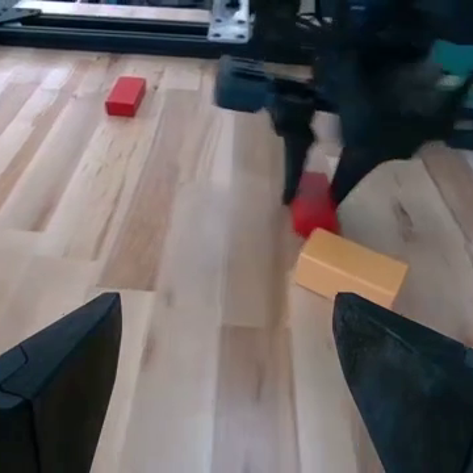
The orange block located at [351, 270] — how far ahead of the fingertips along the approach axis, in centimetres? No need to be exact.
Close to 14cm.
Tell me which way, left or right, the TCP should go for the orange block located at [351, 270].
Right for the orange block located at [351, 270].
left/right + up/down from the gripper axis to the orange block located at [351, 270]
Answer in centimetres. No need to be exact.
The gripper should go 8cm to the right and 5cm down.
